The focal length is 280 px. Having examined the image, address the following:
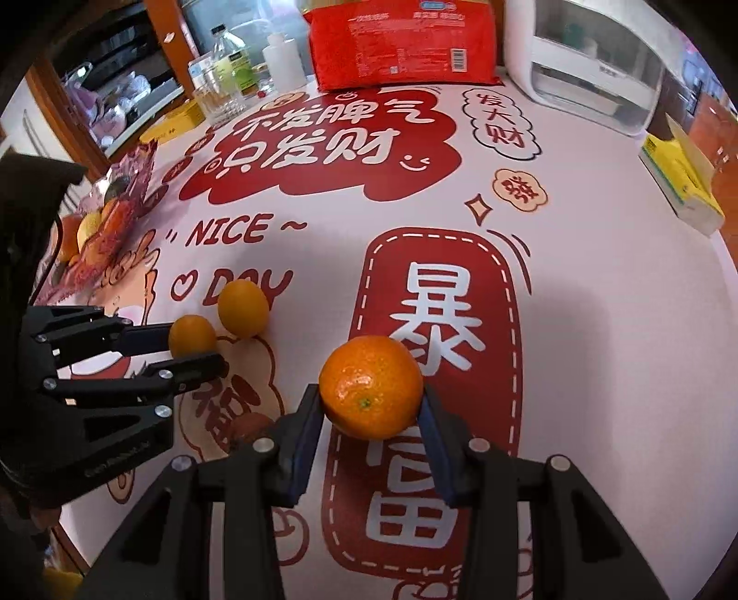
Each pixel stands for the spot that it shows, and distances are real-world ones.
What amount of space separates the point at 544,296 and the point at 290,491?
0.167 meters

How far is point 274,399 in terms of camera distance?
0.476 feet

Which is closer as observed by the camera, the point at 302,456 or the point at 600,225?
the point at 302,456

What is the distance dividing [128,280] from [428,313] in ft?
0.961

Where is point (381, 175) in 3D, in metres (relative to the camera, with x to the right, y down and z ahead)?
(0.010, -0.118, 0.214)

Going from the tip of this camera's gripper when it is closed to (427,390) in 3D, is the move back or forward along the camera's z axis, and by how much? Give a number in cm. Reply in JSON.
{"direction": "back", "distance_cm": 1.8}

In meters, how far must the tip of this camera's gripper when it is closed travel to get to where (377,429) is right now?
0.026

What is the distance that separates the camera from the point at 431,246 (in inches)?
6.91

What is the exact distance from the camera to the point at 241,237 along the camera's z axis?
0.206m

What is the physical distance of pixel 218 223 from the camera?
0.220m

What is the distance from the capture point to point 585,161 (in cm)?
20.6

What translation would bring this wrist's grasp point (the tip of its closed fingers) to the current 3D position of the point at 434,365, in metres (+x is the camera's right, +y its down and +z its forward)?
(0.032, -0.012, 0.013)

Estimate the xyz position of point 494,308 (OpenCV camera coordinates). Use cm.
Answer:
(7.1, -0.5, 15.2)

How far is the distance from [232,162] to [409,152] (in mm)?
208

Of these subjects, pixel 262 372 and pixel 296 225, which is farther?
pixel 296 225

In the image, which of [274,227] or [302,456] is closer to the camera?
[302,456]

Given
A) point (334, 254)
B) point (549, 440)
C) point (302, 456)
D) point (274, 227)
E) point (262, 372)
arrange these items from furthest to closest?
point (274, 227), point (334, 254), point (262, 372), point (549, 440), point (302, 456)

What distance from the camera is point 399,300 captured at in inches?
6.36

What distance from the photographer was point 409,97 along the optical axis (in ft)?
0.960

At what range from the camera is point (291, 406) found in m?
0.143

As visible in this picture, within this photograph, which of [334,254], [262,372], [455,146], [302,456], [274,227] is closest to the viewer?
[302,456]

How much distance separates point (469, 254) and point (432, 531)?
161mm

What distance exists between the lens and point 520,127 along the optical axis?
0.239 m

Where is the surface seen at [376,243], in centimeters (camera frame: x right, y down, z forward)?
(0.4, -4.9, 18.2)

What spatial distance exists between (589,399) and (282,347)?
182 mm

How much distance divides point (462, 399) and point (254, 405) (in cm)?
11.2

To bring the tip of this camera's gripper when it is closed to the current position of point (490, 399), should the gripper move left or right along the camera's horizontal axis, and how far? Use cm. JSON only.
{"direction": "right", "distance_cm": 6.0}
